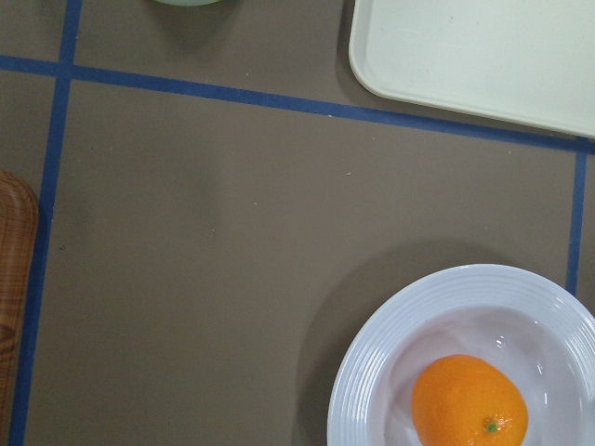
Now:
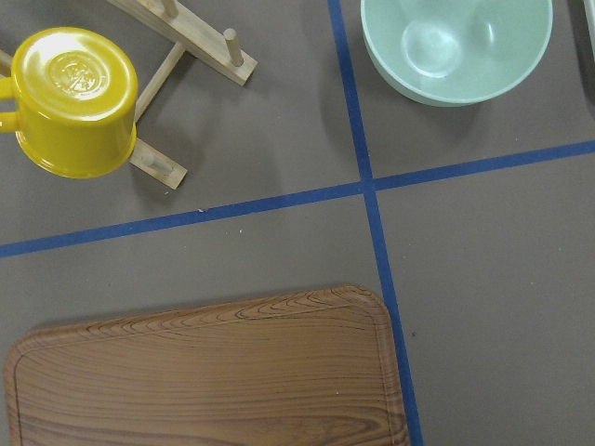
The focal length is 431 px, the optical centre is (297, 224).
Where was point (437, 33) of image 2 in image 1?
out of view
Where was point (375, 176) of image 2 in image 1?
[76, 62]
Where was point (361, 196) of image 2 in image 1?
[52, 79]
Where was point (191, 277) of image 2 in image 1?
out of view
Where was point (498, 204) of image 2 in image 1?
[204, 137]
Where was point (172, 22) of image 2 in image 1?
out of view
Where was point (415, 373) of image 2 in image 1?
[47, 290]
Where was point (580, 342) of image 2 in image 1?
[244, 307]
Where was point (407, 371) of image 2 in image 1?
[40, 284]
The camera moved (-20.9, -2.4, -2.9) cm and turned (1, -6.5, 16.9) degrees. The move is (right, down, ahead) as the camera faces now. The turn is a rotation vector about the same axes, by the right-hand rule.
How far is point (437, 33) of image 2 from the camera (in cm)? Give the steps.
In image 1: out of view, so can't triangulate
Depth ≈ 34.4 cm
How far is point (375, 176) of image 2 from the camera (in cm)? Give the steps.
In image 1: (76, 62)
Lens distortion: small
With the camera's turn undone = (76, 62) rotated by (-1, 6.5, -16.9) degrees = (101, 139)
Parallax in x = 101 - 375 = -274 px
Pixels from centre = 101 - 297 = -196 px
Depth = (focal length · move right - pixels from centre · move ahead) / parallax = (431 · (-20.9) - (-196) · (-2.9)) / (-274) = (-9007.9 - 568.4) / (-274) = -9576.3 / (-274) = 34.9 cm
